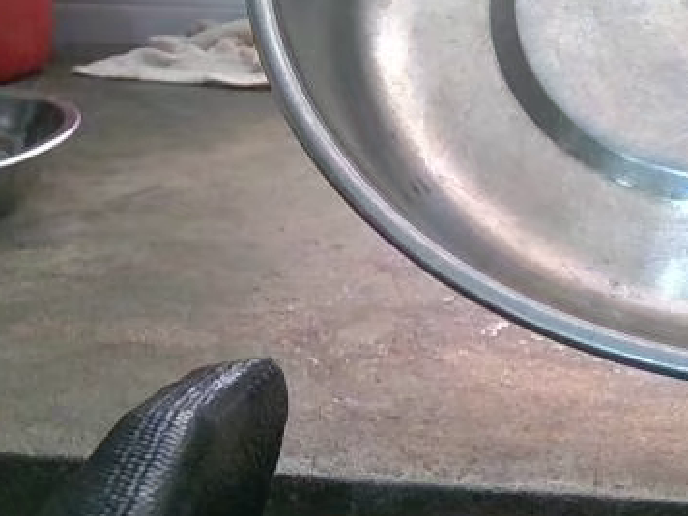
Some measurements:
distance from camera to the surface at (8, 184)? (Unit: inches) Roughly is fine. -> 11 inches
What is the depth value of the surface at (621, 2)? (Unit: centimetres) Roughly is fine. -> 15 centimetres
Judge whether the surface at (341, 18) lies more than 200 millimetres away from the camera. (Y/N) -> N
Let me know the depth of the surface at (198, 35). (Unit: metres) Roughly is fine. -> 0.67 metres
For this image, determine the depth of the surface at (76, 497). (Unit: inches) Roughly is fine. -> 3 inches
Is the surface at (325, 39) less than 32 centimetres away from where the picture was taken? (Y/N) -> Y
